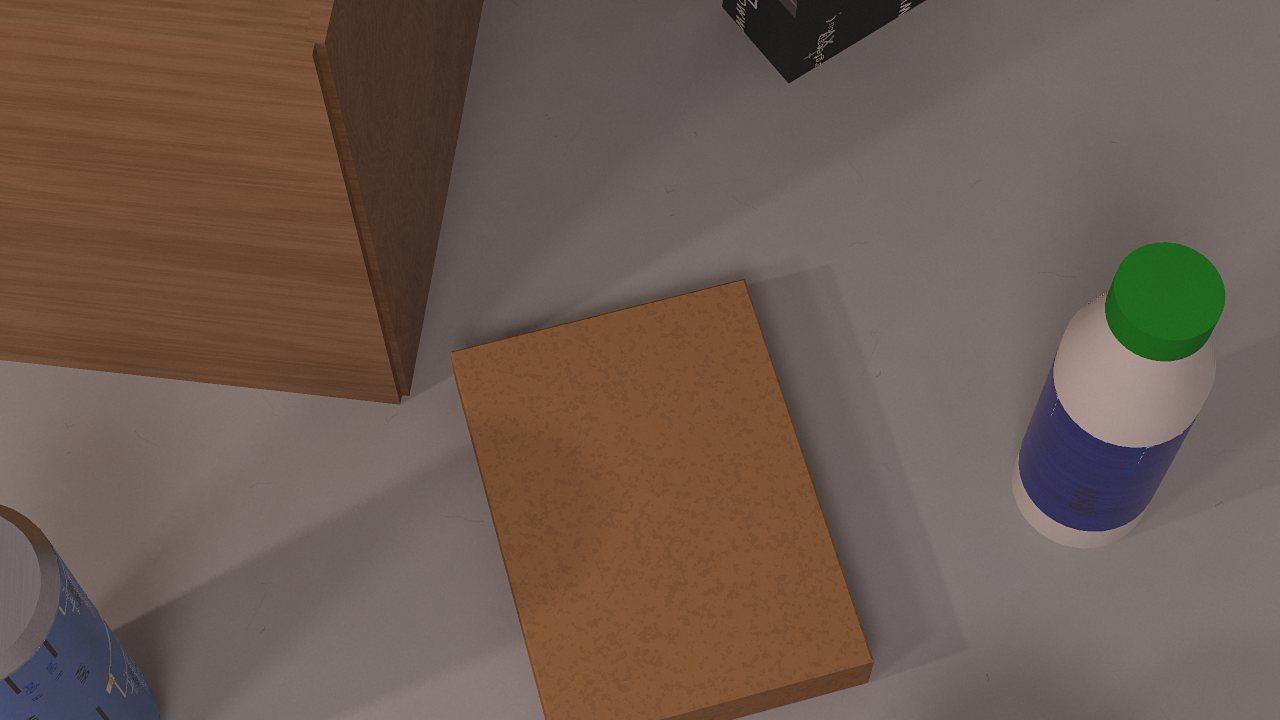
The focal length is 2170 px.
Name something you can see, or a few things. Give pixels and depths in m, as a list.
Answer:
- bottle (1120,397): 0.607 m

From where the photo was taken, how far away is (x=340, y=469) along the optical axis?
0.71 meters

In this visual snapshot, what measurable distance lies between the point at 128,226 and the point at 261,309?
0.182 feet

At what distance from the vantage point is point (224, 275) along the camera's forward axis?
652 mm

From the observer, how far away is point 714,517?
680 mm

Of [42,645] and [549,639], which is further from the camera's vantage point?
[549,639]

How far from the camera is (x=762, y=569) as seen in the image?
67.2cm

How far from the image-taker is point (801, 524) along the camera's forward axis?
67.8cm

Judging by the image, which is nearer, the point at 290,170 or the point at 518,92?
the point at 290,170

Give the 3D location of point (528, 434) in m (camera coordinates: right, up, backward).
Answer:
(-0.036, -0.024, -0.692)

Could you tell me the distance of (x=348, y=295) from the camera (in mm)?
654

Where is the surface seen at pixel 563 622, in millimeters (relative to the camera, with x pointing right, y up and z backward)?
(-23, -81, -665)

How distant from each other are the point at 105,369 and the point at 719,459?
0.21 m

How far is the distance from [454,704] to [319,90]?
0.717 ft

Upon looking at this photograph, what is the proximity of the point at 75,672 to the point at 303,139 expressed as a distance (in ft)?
0.51

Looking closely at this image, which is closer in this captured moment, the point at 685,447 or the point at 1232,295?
the point at 685,447

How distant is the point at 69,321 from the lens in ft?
2.28

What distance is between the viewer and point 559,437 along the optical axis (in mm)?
692
